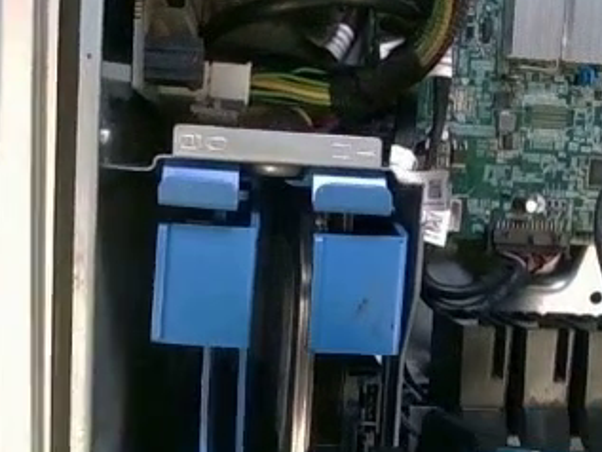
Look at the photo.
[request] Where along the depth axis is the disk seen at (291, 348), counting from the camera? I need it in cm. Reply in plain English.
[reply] The distance from the camera to the disk seen at (291, 348) is 18.0 cm.
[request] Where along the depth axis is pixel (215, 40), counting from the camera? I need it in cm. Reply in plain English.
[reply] The distance from the camera to pixel (215, 40) is 24.6 cm.
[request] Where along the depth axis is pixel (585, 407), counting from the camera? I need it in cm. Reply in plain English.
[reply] The distance from the camera to pixel (585, 407) is 23.7 cm.
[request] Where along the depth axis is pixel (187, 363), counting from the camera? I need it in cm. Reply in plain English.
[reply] The distance from the camera to pixel (187, 363) is 19.7 cm.
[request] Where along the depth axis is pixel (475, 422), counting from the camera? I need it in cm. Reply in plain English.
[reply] The distance from the camera to pixel (475, 422) is 23.0 cm.
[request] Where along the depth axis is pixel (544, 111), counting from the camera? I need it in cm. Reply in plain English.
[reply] The distance from the camera to pixel (544, 111) is 30.3 cm.
